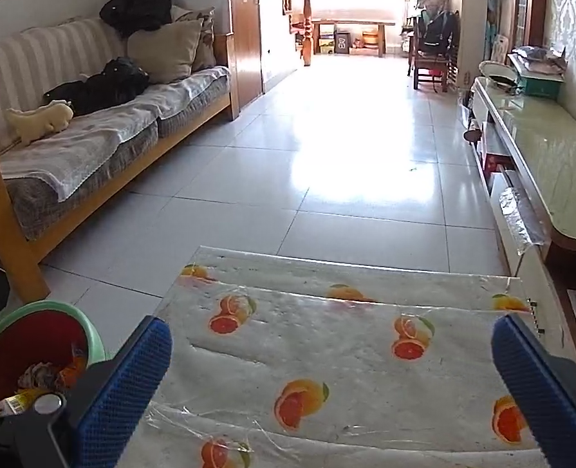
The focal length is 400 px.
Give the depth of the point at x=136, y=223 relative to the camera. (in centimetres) 158.8 centimetres
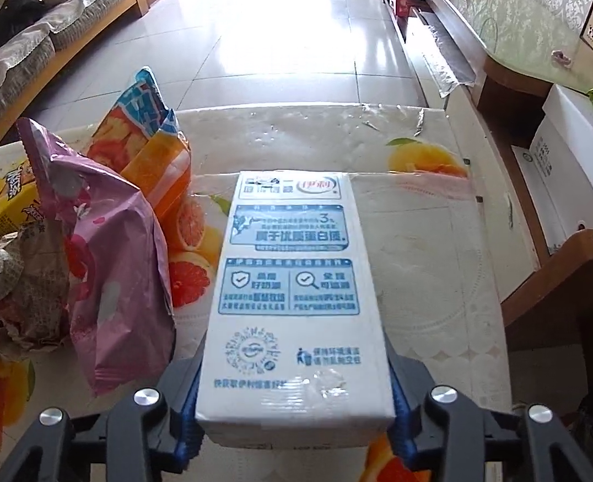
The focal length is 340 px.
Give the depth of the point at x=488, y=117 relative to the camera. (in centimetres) 51.9 centimetres
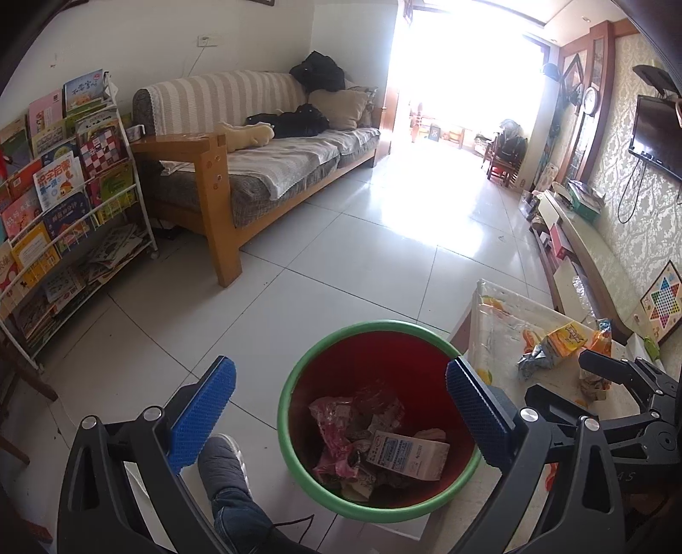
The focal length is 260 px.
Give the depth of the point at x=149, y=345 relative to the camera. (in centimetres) 74.1 centimetres
